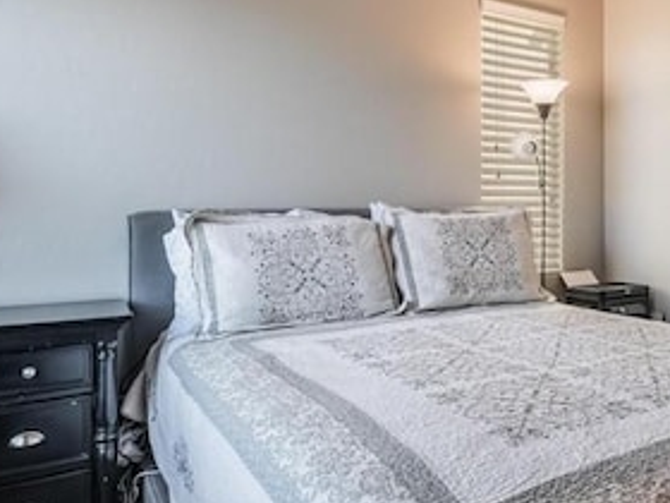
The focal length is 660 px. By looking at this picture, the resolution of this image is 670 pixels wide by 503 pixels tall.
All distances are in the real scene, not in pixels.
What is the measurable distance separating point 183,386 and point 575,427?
121 cm

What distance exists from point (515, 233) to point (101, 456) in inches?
67.5

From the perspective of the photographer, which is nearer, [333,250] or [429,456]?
[429,456]

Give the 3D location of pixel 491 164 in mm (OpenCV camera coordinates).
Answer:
(846, -468, 3447)

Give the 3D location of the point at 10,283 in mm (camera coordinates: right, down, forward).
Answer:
(-1081, 109, 2689)

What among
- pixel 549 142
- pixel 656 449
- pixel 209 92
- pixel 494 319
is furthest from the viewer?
pixel 549 142

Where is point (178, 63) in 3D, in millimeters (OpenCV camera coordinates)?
(-583, -753, 2868)

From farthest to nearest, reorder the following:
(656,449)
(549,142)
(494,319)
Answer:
(549,142)
(494,319)
(656,449)

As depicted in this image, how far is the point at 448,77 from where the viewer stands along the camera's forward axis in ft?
10.9

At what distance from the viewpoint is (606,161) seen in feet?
12.2

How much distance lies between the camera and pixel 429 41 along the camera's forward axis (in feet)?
10.7

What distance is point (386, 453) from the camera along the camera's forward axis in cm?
113

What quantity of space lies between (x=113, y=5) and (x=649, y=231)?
9.04 feet

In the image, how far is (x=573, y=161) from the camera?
366cm

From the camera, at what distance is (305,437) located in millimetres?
1273

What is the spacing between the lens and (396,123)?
322 centimetres

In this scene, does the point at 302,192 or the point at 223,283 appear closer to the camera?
the point at 223,283

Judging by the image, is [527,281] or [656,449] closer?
[656,449]

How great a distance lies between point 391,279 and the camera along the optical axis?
266 centimetres

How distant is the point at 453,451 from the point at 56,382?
5.24 ft

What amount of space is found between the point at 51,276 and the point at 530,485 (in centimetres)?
219

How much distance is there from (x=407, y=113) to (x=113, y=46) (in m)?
1.26

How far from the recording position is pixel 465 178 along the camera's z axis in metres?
3.37
